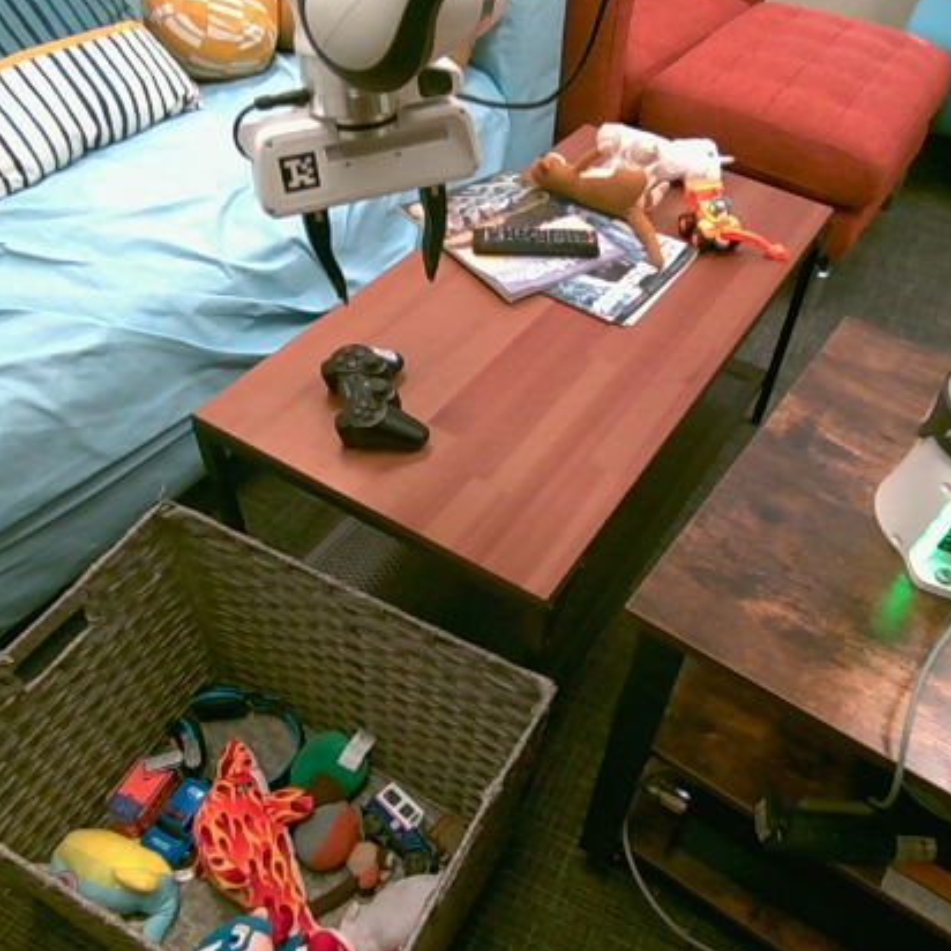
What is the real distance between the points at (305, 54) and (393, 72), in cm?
15.0
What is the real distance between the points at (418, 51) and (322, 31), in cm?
6.4
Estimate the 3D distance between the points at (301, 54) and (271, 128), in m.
0.06
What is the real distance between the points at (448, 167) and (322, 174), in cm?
11.5
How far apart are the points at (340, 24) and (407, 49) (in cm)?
4.4
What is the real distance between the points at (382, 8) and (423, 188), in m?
0.25
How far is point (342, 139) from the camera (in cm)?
76.2
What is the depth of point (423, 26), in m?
0.58
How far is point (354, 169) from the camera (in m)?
0.78
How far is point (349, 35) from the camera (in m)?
0.58
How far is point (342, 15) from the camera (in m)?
0.58
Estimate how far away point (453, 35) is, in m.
0.63
